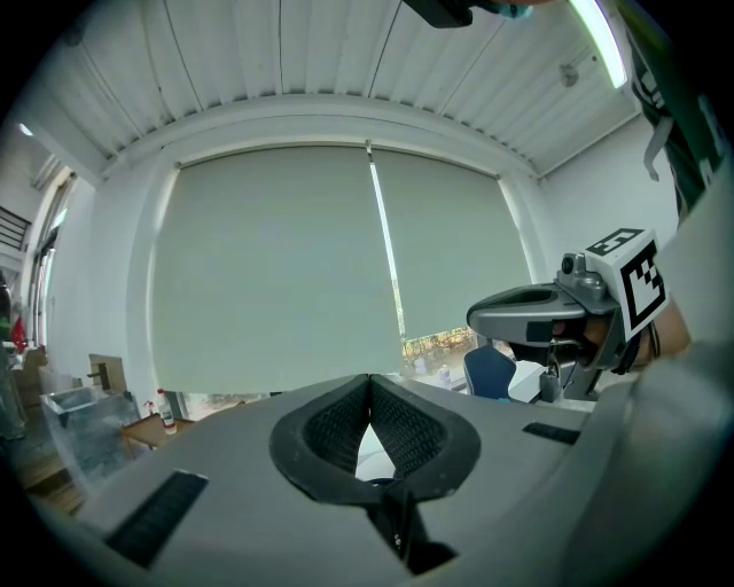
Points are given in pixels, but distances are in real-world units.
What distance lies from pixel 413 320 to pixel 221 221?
1.70 metres

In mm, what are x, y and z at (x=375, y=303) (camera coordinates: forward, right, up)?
(1245, 35, -111)

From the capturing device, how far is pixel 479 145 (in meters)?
1.58

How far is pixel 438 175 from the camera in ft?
5.42

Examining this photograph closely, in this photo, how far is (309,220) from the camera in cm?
123.2

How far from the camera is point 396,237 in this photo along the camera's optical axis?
1370 mm

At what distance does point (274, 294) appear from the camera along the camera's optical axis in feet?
3.60

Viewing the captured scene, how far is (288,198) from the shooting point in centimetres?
121.9

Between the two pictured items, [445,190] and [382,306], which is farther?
[445,190]

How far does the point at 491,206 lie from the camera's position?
1.82m

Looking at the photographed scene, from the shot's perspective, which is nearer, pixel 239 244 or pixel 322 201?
pixel 239 244

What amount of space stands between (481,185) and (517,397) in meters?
2.45

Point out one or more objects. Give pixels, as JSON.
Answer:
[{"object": "window blind", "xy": [275, 265]}]

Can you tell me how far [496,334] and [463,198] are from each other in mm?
2088

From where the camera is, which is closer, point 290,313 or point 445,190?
point 290,313

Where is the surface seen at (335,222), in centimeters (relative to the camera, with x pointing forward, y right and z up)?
(127.6, -27.2, 50.2)

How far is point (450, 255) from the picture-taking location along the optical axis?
1.49 m

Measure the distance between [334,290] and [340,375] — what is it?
0.59 meters
